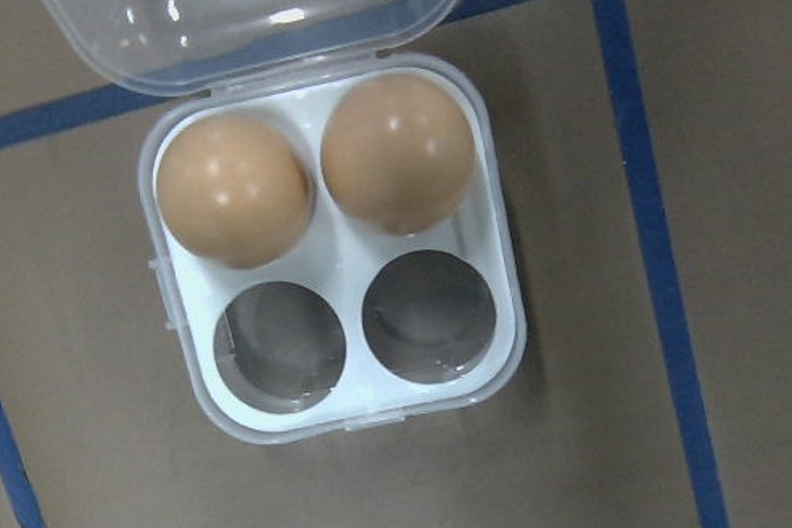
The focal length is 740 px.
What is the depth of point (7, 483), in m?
0.271
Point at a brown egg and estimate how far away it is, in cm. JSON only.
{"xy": [396, 155], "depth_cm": 19.0}
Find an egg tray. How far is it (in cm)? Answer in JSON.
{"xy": [367, 327], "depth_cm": 23.2}
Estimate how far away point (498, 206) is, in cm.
21.9
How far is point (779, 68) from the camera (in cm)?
23.6
